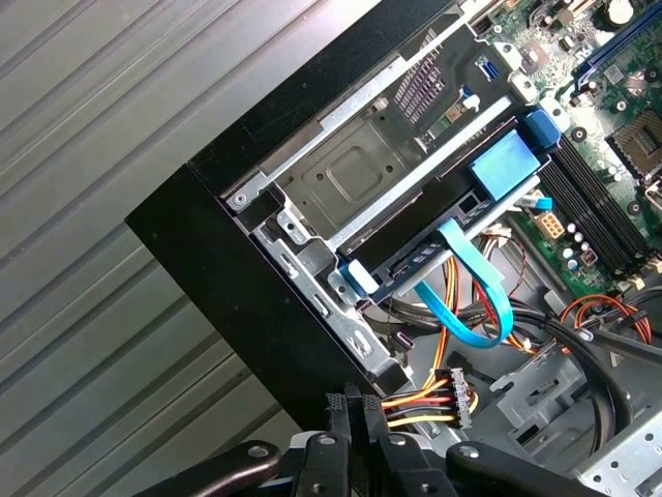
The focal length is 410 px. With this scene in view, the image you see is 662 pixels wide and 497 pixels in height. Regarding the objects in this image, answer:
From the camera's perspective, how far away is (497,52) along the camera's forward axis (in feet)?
0.59

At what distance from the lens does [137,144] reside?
0.34 meters

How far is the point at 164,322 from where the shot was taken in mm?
341

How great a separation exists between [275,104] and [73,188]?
25.7 cm

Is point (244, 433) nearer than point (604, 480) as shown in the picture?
No

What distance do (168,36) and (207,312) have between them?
27.3 cm

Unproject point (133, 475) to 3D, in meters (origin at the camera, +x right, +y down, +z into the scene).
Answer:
(-0.169, 0.190, 0.347)

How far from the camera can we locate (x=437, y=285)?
0.33m

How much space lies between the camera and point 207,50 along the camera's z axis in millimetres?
333

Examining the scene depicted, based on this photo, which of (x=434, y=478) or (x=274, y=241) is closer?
(x=434, y=478)

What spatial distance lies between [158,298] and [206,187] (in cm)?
20.9

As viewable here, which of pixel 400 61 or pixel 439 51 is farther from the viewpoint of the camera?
pixel 439 51

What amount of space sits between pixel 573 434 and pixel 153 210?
0.33m

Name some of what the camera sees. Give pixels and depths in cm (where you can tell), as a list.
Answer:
- blue data cable [501, 307]
- disk [424, 249]: 18.8 cm
- power cable [418, 407]

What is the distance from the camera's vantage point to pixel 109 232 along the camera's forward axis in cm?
33.7

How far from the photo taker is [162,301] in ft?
1.12

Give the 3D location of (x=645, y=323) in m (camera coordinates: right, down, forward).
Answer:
(0.229, 0.051, 0.294)

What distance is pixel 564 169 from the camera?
12.52 inches
